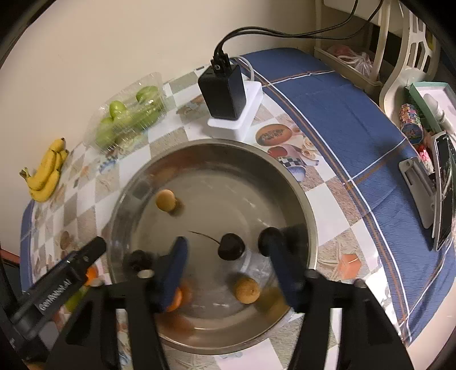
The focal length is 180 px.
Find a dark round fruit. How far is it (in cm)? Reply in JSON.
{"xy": [231, 246], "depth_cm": 16.1}
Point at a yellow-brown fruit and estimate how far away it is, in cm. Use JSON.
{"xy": [165, 200], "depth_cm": 19.3}
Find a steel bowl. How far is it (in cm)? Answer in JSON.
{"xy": [299, 205], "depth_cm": 15.1}
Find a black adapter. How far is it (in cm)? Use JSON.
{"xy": [224, 92], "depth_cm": 16.6}
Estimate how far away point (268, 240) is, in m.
0.155
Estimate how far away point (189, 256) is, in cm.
18.6
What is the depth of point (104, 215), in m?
0.231
